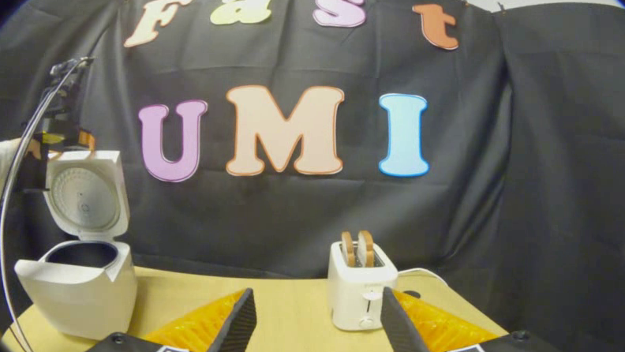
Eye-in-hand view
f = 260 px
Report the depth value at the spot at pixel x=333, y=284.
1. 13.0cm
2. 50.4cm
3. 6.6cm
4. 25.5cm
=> 2
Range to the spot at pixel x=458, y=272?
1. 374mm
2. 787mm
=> 2
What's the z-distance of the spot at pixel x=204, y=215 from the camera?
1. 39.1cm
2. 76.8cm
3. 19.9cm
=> 2
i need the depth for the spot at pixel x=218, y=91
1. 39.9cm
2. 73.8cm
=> 2
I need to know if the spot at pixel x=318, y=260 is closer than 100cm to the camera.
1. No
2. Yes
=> 2
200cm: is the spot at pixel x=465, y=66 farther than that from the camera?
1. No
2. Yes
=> 1
